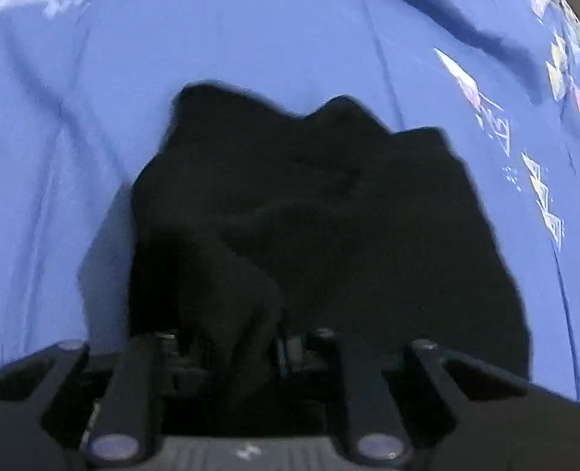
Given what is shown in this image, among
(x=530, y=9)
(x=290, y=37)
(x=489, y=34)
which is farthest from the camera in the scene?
(x=530, y=9)

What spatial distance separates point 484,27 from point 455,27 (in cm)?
5.8

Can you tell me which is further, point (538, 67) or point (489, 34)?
point (538, 67)

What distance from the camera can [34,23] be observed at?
180 millimetres

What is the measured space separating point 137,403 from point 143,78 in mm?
191

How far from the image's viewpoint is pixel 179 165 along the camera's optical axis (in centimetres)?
17.7

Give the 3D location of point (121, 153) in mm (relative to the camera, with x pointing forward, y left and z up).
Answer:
(192, 77, 37)

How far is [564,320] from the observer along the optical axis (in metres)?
0.421

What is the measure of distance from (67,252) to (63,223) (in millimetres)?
12

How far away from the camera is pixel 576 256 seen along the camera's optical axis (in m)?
0.511

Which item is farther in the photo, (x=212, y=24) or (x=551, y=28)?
(x=551, y=28)

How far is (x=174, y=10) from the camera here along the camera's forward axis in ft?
0.832

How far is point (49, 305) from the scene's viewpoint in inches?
5.95

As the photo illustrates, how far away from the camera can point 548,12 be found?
0.672 metres

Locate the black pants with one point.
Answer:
(315, 216)

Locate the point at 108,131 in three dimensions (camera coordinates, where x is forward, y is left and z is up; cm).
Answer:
(19.1, 8.3, 4.8)

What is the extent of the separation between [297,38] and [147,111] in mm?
169

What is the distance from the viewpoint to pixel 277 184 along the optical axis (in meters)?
0.181
